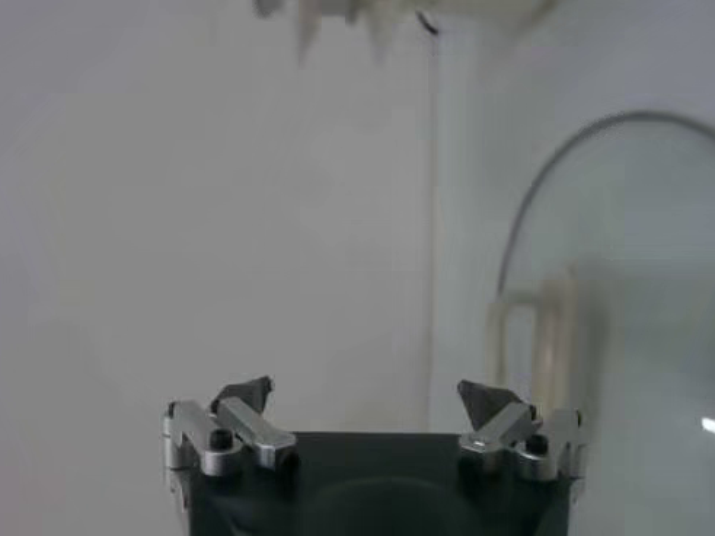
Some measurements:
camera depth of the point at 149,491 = 0.64 metres.
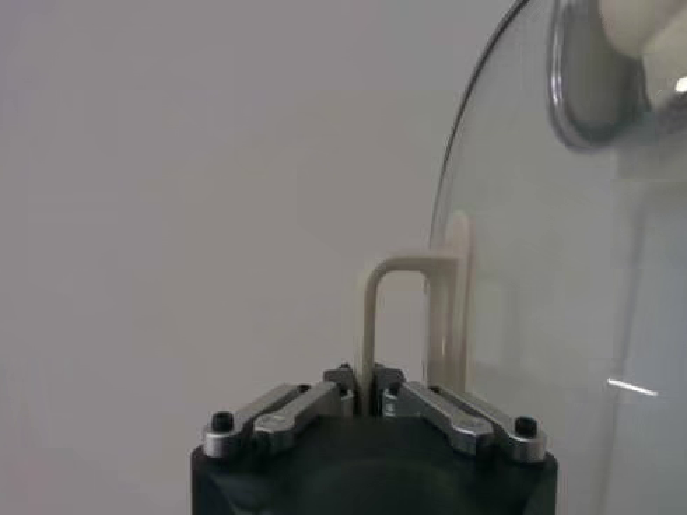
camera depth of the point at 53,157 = 0.64 metres.
